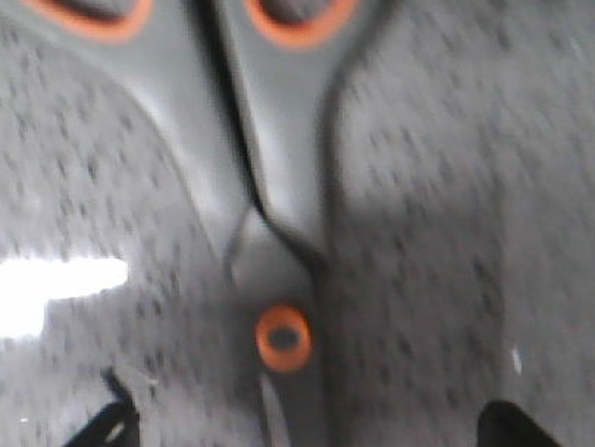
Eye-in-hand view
lens-to-point 77,416 distance (millimeters)	152
point 338,381 distance from lens (millimeters)	154
depth of point 93,96 (millimeters)	145
true distance point 338,381 to point 77,416 (millimeters)	56
point 582,240 distance from viewpoint (millimeters)	152
